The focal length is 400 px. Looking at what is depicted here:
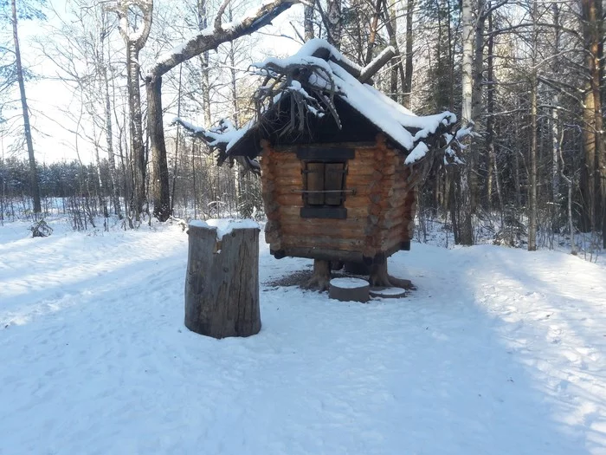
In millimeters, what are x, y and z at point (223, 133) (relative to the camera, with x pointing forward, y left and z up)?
(7781, 1533, 1810)

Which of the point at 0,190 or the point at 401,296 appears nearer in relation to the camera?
the point at 401,296

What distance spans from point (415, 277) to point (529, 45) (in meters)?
9.41

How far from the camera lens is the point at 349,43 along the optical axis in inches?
664

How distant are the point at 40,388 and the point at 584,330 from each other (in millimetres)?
5620

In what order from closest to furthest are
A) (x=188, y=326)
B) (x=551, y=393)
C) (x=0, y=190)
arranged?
(x=551, y=393)
(x=188, y=326)
(x=0, y=190)

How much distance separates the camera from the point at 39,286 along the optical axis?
21.7 feet

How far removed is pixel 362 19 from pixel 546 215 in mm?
9187

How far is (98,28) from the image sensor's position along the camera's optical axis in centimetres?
2094

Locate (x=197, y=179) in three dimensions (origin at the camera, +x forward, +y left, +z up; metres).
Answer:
(20.44, 5.35, 2.42)

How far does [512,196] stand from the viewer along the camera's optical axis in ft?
66.4

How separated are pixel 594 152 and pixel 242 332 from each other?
12019 mm

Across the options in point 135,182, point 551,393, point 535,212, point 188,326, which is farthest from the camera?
point 135,182

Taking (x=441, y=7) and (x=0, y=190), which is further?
(x=0, y=190)

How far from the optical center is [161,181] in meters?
14.0

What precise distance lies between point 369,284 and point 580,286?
3488mm

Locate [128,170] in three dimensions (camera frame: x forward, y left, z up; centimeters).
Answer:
(1497, 649, 213)

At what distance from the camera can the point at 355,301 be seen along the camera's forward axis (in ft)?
21.0

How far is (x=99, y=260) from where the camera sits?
8828mm

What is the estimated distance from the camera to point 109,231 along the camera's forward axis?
12039mm

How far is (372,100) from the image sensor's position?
6.65 m

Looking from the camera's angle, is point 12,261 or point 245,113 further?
point 245,113

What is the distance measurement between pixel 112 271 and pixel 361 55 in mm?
10858
